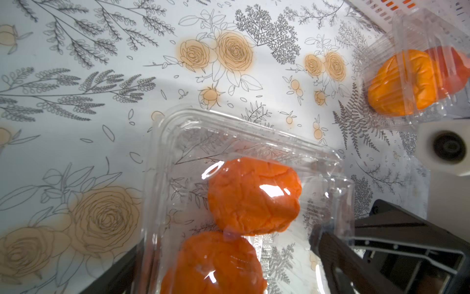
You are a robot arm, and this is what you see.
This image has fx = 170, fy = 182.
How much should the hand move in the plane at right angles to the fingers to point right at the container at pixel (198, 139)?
Left by 3.4 cm, up by 2.8 cm
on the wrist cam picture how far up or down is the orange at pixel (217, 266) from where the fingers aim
Down by 1.7 cm
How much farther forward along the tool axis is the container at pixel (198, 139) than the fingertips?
Roughly 7.0 cm
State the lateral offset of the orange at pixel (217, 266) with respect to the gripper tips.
Left by 1.2 cm
